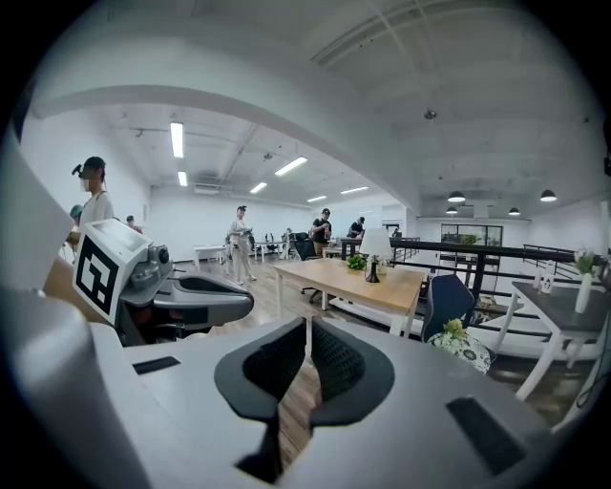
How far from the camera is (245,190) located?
6.123 metres

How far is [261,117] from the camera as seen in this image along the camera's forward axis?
1.140 metres

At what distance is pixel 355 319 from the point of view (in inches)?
69.97

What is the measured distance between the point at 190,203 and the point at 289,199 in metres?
4.341

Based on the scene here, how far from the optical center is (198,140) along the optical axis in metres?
2.799

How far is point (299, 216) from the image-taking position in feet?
23.355

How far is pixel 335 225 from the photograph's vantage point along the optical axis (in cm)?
632.8

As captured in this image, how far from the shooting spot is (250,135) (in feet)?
9.206

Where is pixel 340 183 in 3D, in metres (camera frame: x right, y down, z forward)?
(1.522, -2.832, 6.276)

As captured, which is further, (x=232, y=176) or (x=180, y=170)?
(x=232, y=176)

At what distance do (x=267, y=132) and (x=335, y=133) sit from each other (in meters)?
2.368

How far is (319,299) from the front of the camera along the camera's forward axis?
2411 mm

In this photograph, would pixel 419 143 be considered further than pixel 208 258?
No

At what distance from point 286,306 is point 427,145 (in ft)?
16.678

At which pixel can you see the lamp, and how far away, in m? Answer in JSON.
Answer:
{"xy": [375, 245], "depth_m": 0.874}

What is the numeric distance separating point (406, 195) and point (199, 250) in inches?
247.82

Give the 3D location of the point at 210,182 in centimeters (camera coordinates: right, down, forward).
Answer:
(-398.1, -256.7, 502.5)

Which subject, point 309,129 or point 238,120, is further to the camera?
point 238,120
